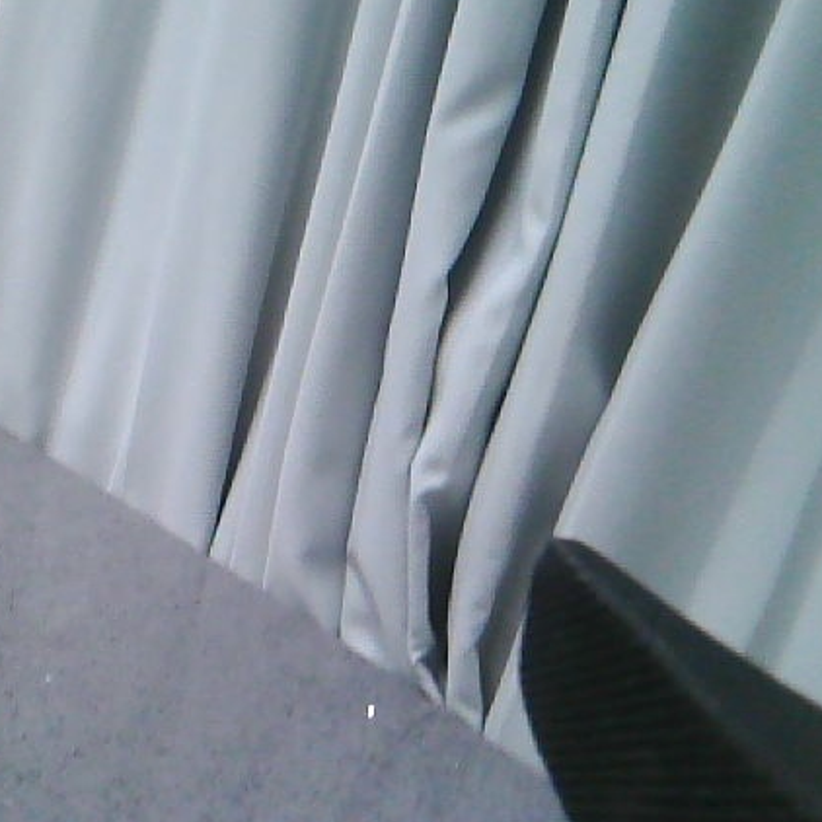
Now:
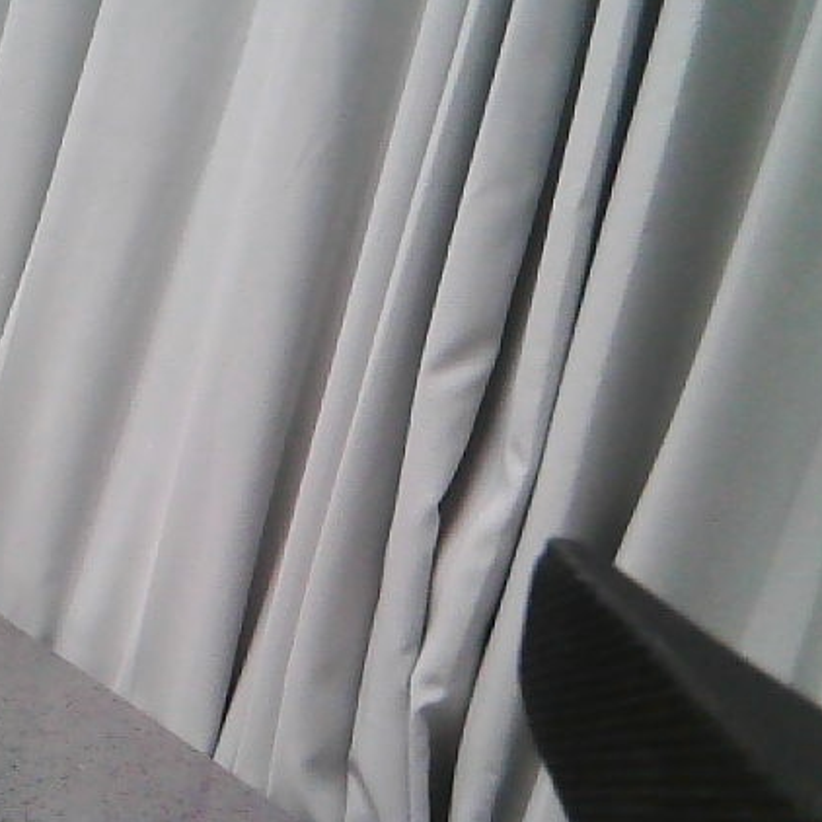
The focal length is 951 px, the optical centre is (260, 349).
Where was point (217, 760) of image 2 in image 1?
[213, 554]
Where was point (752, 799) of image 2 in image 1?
on the gripper
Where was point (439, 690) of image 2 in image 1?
[441, 475]
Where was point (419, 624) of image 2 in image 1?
[423, 406]
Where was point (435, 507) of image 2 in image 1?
[444, 277]
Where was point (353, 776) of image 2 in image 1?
[351, 566]
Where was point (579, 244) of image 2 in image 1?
out of view
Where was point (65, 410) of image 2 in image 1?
[42, 195]
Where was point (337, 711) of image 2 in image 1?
[337, 500]
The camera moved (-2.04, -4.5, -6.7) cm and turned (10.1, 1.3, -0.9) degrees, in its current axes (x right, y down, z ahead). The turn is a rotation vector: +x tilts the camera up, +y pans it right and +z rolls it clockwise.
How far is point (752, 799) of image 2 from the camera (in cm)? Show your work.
Same point in image 1: it moves with the camera, so can't triangulate
Depth ≈ 6.7 cm
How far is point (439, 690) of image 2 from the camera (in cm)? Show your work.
Same point in image 1: (441, 475)
Lens distortion: small
Without the rotation = (441, 475) rotated by (-10.1, -1.3, 0.9) degrees = (422, 653)
Shift in y = 653 - 690 = -37 px
Pixels from centre = 653 - 349 = 304 px
Depth = (focal length · move down - pixels from centre · move ahead) / shift = (951 · (-4.5) - 304 · (-6.7)) / (-37) = (-4279.5 - (-2036.8)) / (-37) = -2242.7 / (-37) = 60.6 cm
